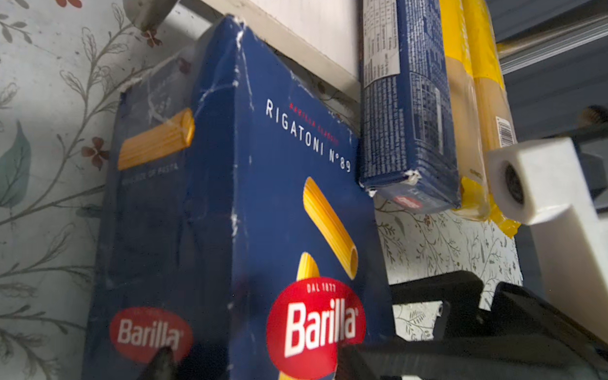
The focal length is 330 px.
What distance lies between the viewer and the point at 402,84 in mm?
205

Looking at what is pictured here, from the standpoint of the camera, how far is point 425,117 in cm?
20.5

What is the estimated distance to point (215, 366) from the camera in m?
0.094

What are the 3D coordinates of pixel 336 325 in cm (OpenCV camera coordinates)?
(1.3, 5.5, 14.9)

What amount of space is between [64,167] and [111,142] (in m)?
0.023

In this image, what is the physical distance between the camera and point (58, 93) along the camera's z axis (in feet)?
0.454

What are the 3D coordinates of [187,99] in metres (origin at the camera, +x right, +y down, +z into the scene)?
(-0.046, -0.033, 0.123)

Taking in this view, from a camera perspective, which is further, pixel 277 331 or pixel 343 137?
pixel 343 137

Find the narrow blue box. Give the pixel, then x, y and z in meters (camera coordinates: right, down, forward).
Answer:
(401, 60), at (0.058, -0.075, 0.210)

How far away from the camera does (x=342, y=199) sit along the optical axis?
178 mm

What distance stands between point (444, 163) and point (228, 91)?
5.87 inches

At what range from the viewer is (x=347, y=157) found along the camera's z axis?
193mm

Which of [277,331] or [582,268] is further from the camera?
[582,268]

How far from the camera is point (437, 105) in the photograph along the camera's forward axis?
0.221 meters

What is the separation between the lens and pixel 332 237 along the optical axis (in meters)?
0.161

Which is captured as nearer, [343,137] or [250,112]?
[250,112]

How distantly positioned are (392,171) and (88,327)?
0.164 m

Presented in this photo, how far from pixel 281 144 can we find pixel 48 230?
107 millimetres
